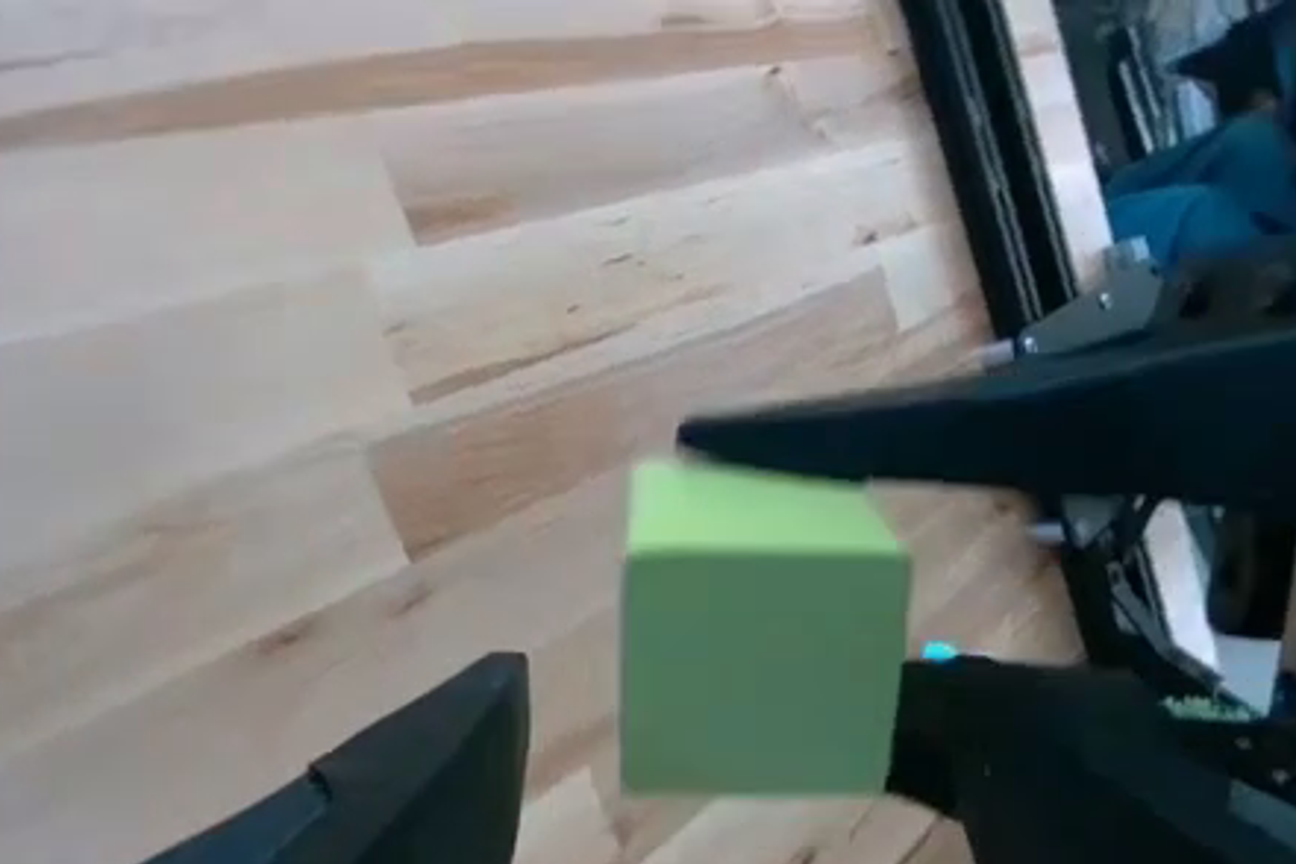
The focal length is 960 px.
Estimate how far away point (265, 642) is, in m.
0.26
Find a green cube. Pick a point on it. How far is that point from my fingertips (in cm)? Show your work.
Where the fingertips would meet: at (755, 704), depth ≈ 11.0 cm
Green cube: at (756, 630), depth ≈ 10.9 cm
Forward = object depth - fingertip depth = 10.9 - 11.0 = -0.1 cm
Right of the fingertips ≈ 0.0 cm
Down from the fingertips ≈ -0.9 cm
Straight-line distance = √(forward² + right² + down²) = √((-0.1)² + 0.0² + (-0.9)²) = 0.9 cm
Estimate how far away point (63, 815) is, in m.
0.22
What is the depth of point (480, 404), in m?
0.31
